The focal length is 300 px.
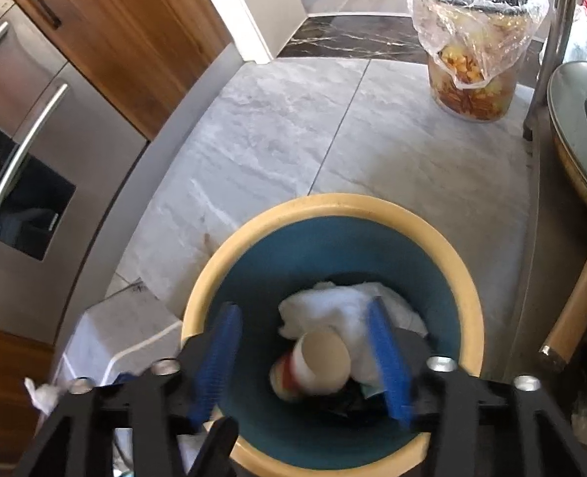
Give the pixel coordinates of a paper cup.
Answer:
(319, 363)

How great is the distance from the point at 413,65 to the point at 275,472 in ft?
2.78

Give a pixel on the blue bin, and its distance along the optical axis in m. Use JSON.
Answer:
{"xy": [463, 281], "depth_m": 0.205}

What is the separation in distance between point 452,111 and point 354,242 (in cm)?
45.0

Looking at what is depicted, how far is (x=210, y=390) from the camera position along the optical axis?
81mm

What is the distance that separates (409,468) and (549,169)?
44.6cm

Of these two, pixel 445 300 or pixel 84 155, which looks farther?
pixel 84 155

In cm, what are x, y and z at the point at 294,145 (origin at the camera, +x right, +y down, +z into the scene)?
(0.1, -21.0, 66.6)

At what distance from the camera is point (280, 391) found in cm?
32.2

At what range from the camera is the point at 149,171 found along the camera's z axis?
734mm

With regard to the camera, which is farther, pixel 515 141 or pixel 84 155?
pixel 84 155

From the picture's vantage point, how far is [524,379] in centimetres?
6.2

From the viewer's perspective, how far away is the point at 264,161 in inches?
26.53

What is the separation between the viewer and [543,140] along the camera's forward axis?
35.2 centimetres

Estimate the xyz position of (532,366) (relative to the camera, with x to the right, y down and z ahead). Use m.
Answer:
(0.287, 0.157, 0.258)

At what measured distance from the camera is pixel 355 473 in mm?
173

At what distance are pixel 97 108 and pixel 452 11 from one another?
2.341ft

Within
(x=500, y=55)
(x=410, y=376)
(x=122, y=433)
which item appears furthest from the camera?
(x=500, y=55)

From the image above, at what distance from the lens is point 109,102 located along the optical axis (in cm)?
55.5
